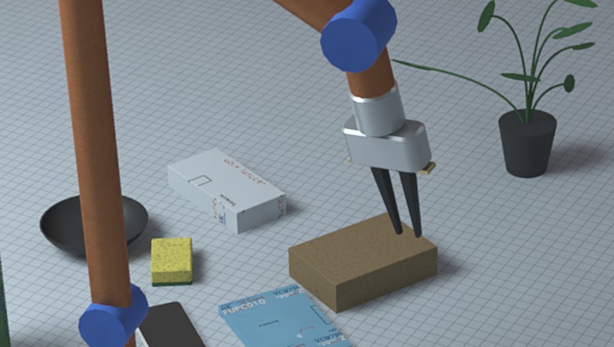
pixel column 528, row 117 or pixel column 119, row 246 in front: pixel column 119, row 246
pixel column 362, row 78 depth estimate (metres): 2.27
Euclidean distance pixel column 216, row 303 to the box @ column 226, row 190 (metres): 0.25
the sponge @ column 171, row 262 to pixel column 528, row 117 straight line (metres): 0.60
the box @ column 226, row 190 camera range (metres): 3.14
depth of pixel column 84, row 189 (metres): 2.51
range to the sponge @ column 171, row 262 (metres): 2.99
